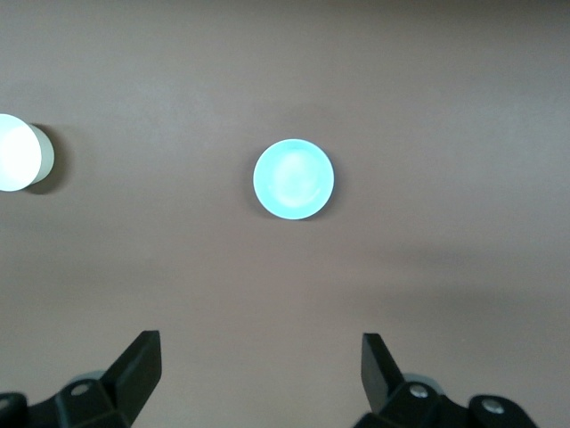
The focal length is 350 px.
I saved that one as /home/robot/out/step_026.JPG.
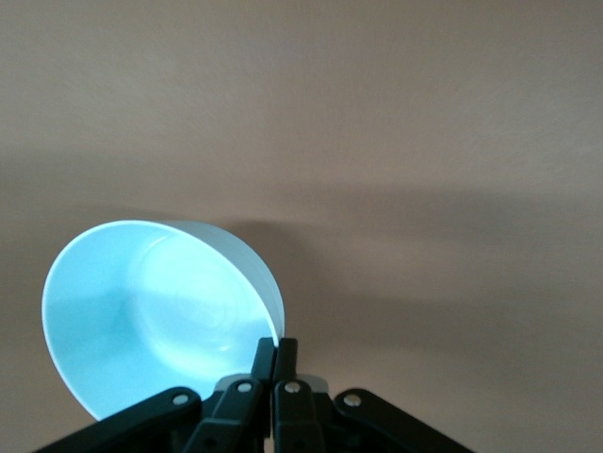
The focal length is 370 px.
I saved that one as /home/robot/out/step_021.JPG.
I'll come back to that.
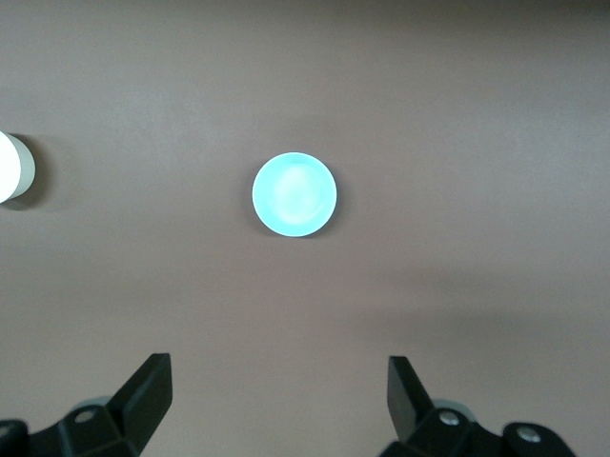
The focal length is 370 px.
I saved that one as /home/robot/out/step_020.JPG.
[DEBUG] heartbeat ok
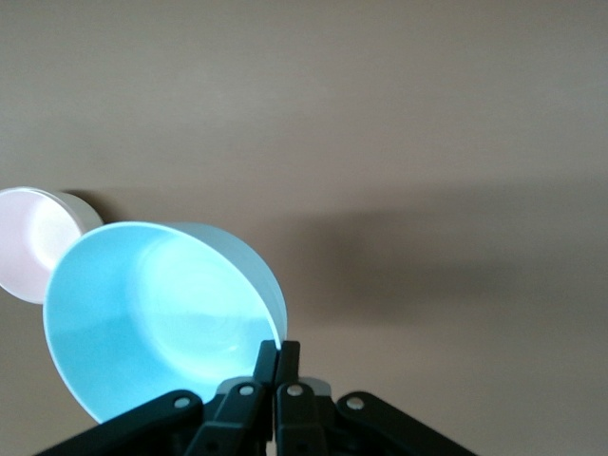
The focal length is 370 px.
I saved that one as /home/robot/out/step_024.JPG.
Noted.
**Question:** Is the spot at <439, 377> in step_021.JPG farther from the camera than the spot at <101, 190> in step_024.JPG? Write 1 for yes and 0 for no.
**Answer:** 0

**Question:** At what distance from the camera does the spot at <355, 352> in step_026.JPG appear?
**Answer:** roughly 588 millimetres

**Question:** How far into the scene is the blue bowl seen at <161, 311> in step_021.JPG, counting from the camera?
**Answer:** roughly 196 millimetres

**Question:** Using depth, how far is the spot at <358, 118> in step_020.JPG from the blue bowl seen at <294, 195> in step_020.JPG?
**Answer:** roughly 152 millimetres

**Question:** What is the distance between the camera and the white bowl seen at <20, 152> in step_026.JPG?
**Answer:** roughly 555 millimetres

